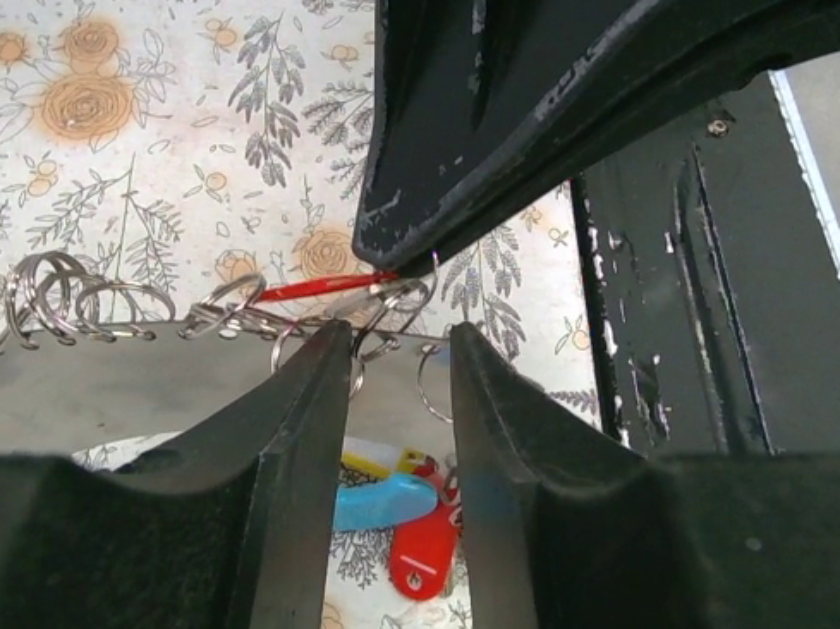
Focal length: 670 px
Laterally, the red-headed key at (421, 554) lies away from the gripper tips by 7 mm to the right.
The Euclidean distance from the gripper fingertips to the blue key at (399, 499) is 95 mm.
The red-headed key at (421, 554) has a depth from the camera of 228 mm.
